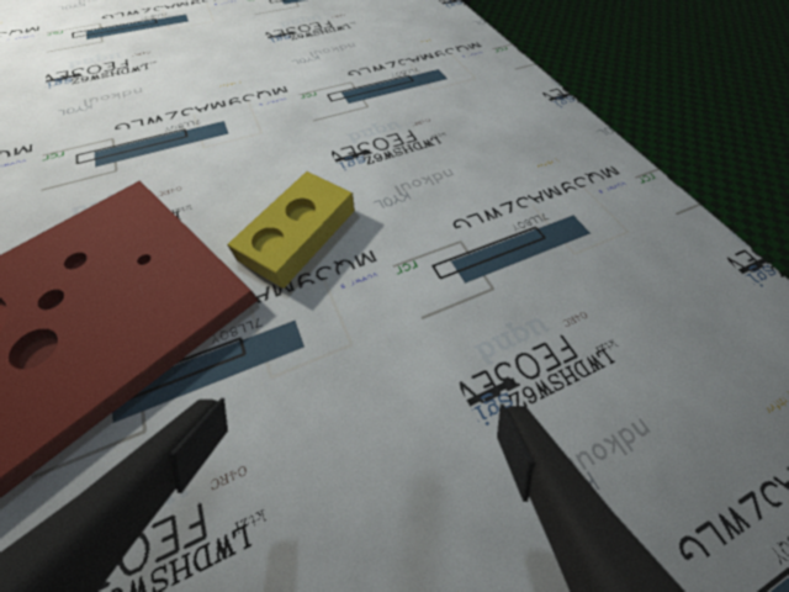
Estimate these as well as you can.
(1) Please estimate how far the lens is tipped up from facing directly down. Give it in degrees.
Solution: About 30 deg.
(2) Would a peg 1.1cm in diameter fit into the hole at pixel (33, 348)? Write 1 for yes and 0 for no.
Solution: 1
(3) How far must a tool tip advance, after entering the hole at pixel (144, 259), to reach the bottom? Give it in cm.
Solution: About 0.5cm.
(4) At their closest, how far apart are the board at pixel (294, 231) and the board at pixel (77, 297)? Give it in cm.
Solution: About 0.7cm.
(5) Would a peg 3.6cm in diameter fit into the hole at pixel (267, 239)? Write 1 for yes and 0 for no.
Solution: 0
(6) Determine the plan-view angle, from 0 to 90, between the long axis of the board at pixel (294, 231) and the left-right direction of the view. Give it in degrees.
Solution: About 58 deg.
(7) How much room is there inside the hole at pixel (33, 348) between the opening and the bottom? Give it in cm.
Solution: About 0.6cm.
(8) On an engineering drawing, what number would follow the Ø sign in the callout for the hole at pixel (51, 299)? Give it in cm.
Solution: About 1.2cm.
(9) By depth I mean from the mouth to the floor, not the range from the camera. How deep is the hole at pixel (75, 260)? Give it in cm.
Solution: About 0.5cm.
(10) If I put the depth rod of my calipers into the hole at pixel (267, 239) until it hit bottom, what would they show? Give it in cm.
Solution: About 0.4cm.
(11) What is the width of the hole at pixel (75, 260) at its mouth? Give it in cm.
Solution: About 1.1cm.
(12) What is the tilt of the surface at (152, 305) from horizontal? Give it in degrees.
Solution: About 0 deg.
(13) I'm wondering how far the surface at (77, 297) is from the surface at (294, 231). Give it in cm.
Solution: About 11.0cm.
